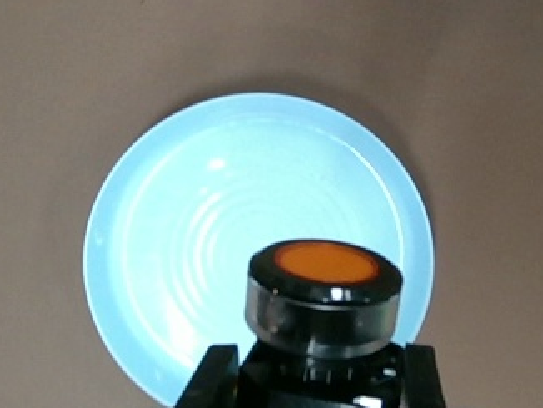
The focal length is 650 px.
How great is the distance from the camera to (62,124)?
360mm

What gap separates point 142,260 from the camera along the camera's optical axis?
36.5cm

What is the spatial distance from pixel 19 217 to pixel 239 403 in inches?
10.06

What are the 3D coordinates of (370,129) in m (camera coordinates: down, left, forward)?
(-0.042, -0.055, 0.355)

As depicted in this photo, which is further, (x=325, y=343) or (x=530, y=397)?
(x=530, y=397)

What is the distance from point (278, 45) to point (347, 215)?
0.329 ft

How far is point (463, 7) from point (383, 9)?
4.5 cm

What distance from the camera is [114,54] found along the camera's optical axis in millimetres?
352

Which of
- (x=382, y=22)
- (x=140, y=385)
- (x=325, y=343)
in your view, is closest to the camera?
(x=325, y=343)

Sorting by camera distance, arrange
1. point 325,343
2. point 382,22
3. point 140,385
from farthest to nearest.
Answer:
point 140,385 > point 382,22 > point 325,343

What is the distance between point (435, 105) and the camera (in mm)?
351

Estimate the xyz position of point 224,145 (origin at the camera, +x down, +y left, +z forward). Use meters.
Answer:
(-0.031, 0.024, 0.351)

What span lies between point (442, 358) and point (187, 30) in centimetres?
23.7

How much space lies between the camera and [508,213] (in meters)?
0.361

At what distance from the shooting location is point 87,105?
0.357 m

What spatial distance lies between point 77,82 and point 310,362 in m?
0.259

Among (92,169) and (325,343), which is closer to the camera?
(325,343)

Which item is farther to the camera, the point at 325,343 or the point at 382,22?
the point at 382,22

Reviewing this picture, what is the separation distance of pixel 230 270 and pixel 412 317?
0.105 meters

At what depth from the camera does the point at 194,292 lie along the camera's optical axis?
368 mm

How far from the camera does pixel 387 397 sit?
14.2 cm

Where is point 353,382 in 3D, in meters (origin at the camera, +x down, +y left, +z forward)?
(0.039, -0.018, 0.144)

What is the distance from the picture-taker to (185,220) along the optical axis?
14.22 inches
